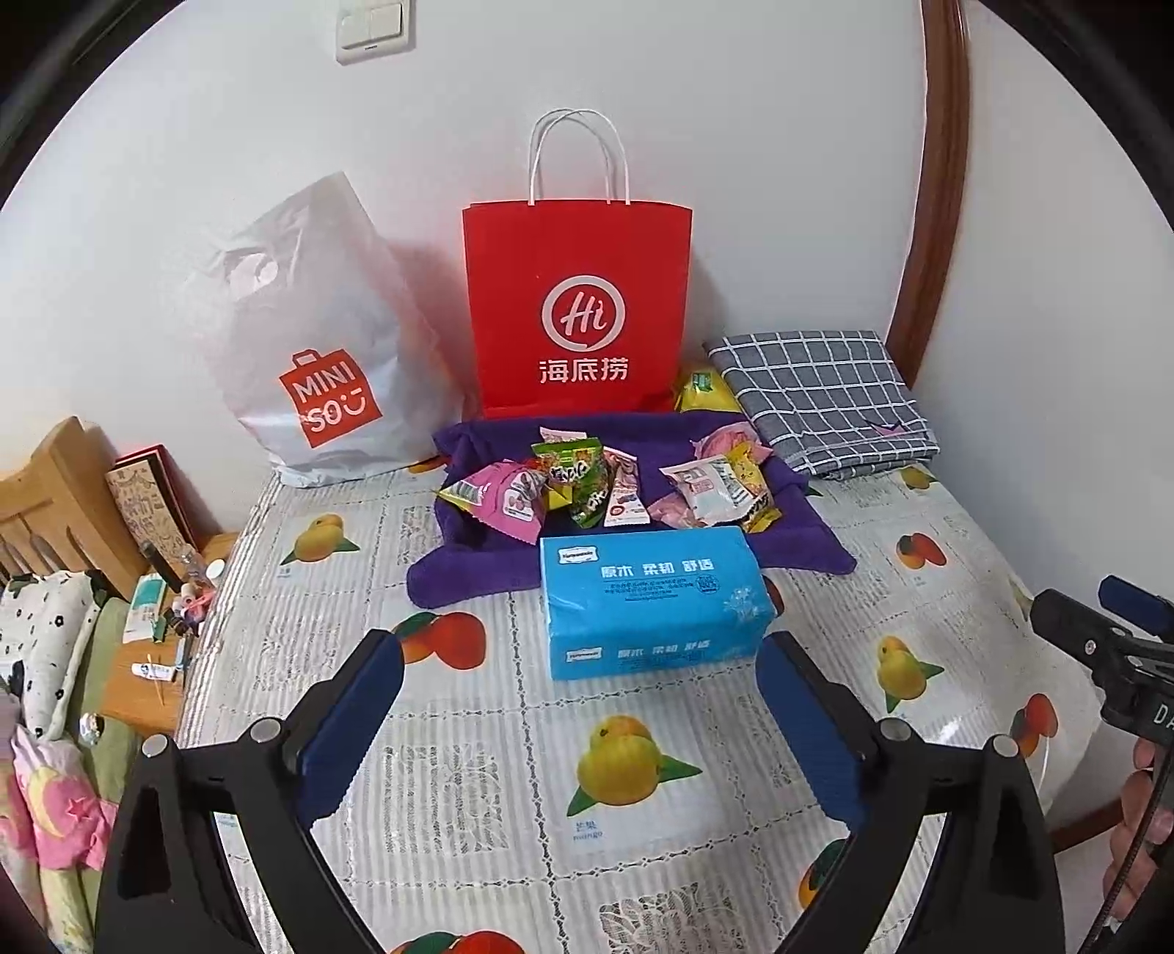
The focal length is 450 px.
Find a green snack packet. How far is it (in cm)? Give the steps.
Pixel: (577, 465)
Edge pixels: (563, 441), (602, 517)
Size in the image = sqrt((602 - 563)**2 + (517 - 441)**2) = 85 px
Physical size ~ 7.8 cm
Distance = focal length * physical size / size in the image = 450 * 7.8 / 85 = 41.3 cm
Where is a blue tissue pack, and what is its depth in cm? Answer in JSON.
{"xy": [654, 597], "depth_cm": 28.2}
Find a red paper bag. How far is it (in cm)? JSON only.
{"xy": [577, 286], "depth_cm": 40.3}
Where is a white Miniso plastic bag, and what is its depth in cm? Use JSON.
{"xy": [315, 343], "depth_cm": 34.4}
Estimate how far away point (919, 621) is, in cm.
32.2
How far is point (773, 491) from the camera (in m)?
0.430
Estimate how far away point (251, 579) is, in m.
0.350
